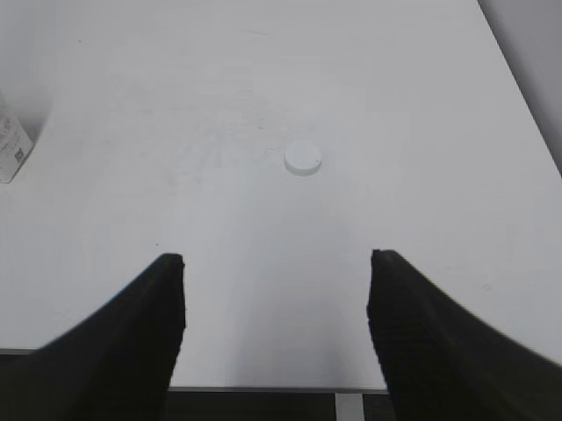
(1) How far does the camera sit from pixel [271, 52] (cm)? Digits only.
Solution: 56.2
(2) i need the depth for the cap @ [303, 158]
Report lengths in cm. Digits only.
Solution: 44.9
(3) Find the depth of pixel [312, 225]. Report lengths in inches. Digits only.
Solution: 15.9
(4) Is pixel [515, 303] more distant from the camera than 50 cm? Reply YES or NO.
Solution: NO
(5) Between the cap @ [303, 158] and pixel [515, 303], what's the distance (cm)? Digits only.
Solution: 23.3
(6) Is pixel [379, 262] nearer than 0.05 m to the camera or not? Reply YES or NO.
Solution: NO
